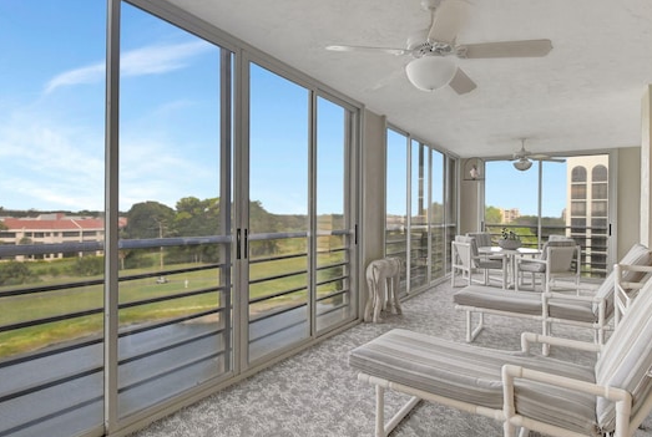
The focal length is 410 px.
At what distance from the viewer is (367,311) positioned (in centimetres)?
436

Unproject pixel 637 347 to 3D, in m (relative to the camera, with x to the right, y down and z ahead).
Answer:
(1.09, 0.45, 1.36)

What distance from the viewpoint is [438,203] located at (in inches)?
270

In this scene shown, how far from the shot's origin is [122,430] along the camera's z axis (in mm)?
2170

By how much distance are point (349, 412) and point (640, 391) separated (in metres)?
1.48

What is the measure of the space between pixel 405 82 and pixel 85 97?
2.51 m

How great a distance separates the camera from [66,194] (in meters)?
2.06

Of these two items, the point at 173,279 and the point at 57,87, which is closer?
the point at 57,87

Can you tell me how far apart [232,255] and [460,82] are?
6.25ft

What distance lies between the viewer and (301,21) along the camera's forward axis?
2.58 m

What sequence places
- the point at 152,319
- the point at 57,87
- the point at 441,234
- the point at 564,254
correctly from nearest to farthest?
the point at 57,87 → the point at 152,319 → the point at 564,254 → the point at 441,234

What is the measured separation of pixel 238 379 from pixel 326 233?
1.57 metres

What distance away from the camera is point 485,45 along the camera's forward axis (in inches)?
83.9

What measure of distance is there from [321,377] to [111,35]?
2417mm

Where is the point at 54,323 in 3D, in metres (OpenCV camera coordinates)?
(-1.28, 0.50, 2.01)

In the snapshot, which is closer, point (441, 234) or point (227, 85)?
point (227, 85)

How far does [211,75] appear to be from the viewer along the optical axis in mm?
2756

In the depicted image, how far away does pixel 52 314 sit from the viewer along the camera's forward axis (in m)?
2.01

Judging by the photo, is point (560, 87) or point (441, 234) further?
point (441, 234)

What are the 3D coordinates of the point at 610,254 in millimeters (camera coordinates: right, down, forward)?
(5018, 638, 6917)

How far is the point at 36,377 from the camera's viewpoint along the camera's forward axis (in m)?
1.96

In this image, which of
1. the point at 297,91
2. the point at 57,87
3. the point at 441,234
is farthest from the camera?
the point at 441,234

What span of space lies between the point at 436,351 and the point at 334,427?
694mm
